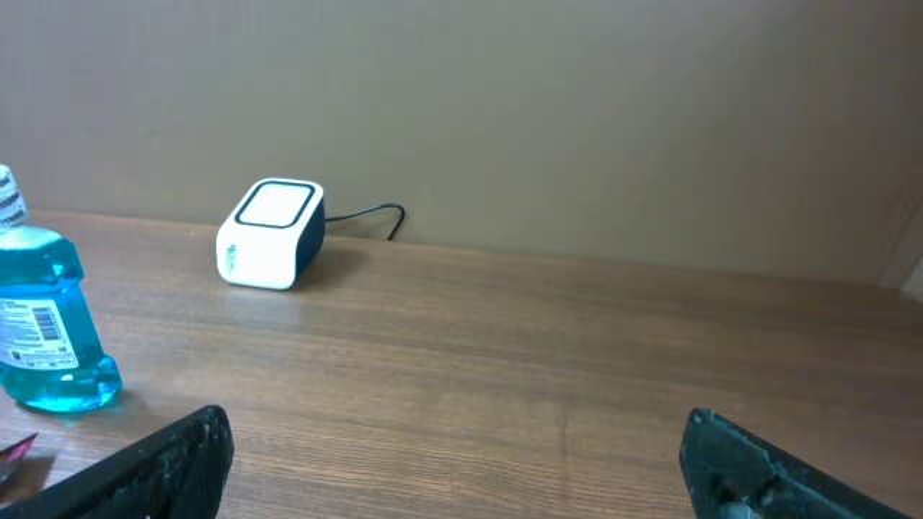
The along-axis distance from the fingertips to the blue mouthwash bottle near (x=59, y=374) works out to eighteen centimetres.
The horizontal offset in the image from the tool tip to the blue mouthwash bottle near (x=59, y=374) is twenty-eight centimetres left.
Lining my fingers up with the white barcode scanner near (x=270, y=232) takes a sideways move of twenty centimetres left.
